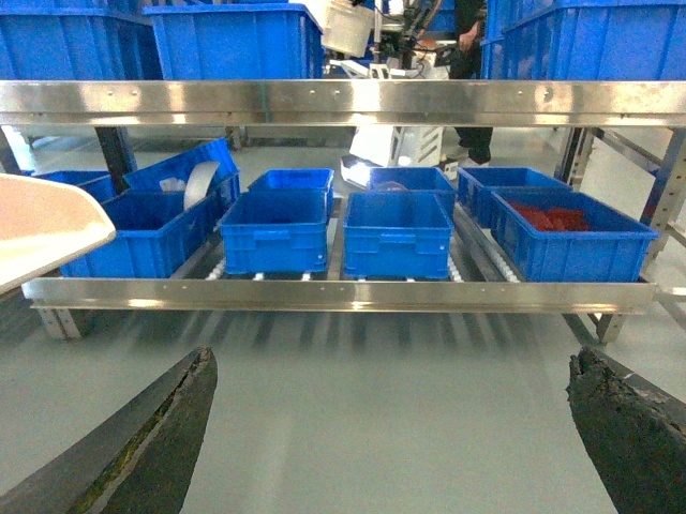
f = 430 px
[INFO] larger camera distance the surface at 429,262 or the surface at 665,426: The surface at 429,262
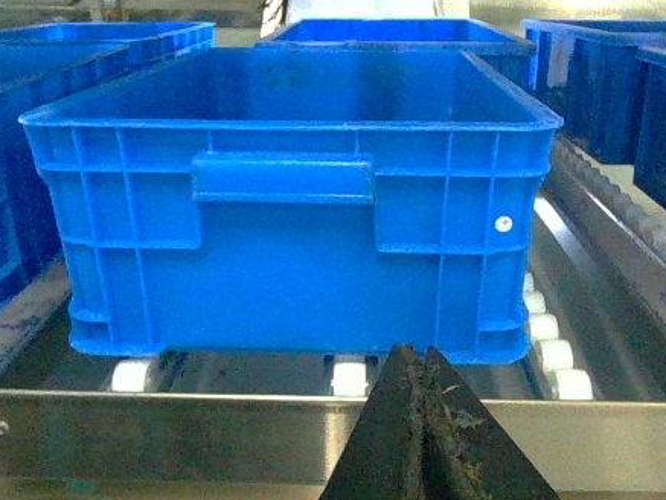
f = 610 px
[INFO] larger camera distance the crate at 296,189 or the surface at 643,169: The surface at 643,169
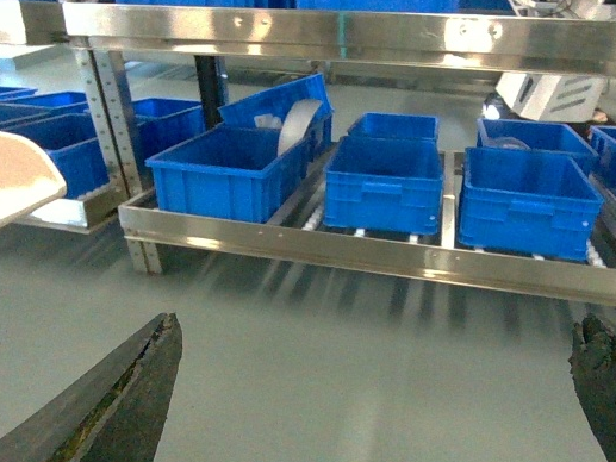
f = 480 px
[INFO] larger camera distance the surface at 45,175 or the surface at 147,213: The surface at 147,213
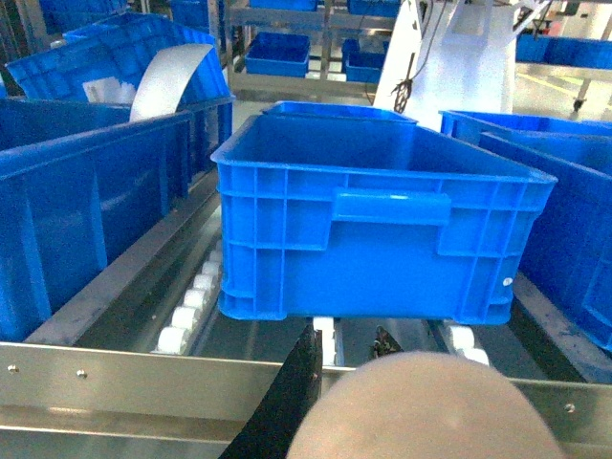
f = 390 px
[INFO] larger camera distance the crate at 372,219 or the surface at 583,202: The surface at 583,202
